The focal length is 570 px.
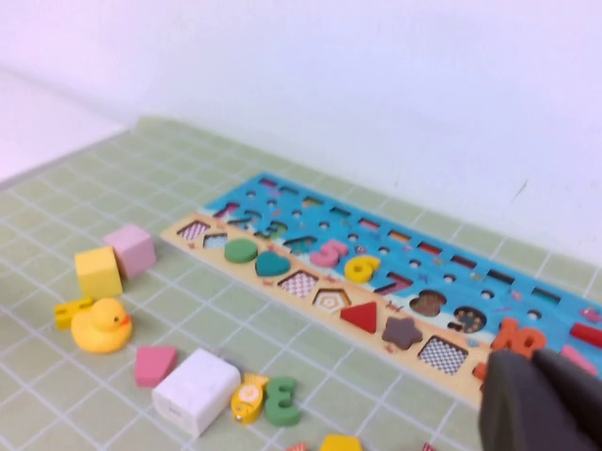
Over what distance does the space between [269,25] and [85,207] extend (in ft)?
1.005

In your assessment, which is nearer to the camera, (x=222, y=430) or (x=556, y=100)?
(x=222, y=430)

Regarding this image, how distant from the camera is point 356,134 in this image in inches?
27.19

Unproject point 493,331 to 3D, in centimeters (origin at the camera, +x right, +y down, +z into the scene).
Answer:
(17.7, 8.8, 50.8)

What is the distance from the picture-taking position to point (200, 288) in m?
0.550

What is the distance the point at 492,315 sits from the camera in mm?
525

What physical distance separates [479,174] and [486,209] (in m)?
0.042

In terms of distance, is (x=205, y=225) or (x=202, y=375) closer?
(x=202, y=375)

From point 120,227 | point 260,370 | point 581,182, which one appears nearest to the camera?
point 260,370

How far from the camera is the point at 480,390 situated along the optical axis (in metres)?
0.458

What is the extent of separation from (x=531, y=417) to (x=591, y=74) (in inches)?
20.61

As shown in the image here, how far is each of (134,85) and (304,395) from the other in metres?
0.607

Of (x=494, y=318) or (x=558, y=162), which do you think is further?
(x=558, y=162)

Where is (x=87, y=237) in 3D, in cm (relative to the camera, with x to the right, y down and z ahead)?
(-22.0, 0.5, 61.2)

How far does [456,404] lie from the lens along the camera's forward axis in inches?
17.71

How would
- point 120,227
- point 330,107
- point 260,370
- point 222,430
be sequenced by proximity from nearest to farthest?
point 222,430 → point 260,370 → point 120,227 → point 330,107

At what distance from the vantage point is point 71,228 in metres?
0.624

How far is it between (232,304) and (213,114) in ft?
1.211

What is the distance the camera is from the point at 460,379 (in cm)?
46.6

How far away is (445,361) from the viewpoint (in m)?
0.481

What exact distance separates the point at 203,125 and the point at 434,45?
1.209 ft

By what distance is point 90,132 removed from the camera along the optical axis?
0.827 m

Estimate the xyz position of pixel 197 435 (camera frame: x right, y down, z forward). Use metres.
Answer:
(-0.070, 0.148, 0.417)
